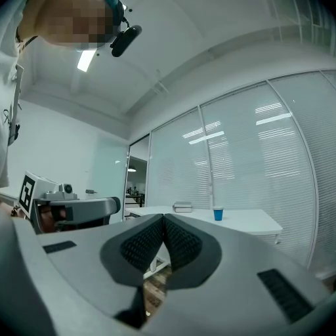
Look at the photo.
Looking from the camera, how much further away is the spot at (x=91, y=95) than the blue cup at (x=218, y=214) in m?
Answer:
1.34
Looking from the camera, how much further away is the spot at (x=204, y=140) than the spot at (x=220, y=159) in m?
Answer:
0.17
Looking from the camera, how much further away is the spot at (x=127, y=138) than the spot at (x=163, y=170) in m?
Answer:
0.98
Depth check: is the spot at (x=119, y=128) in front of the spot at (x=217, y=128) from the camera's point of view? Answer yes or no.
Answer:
No.
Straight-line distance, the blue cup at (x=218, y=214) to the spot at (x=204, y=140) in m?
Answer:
0.95
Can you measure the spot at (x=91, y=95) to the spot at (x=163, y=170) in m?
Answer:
2.91
